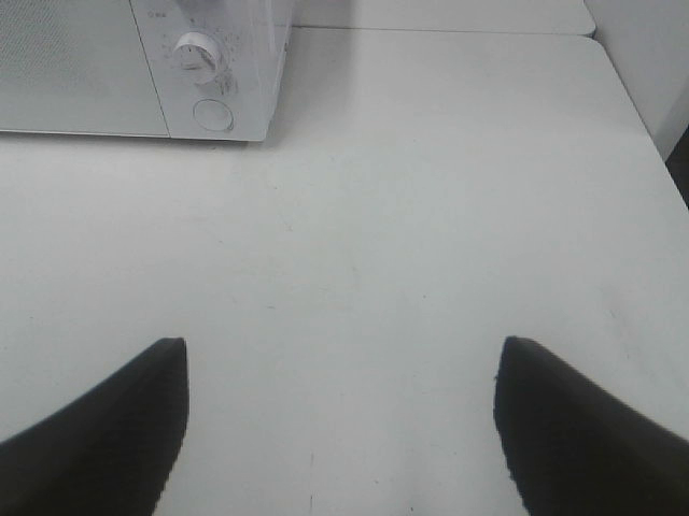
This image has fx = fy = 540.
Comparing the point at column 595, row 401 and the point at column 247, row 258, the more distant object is the point at column 247, row 258.
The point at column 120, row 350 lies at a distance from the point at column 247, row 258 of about 11.9 centimetres.
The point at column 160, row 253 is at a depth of 45.4 centimetres.
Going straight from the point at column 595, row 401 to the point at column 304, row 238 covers 38.5 centimetres.
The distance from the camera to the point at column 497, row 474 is 34.4 centimetres.
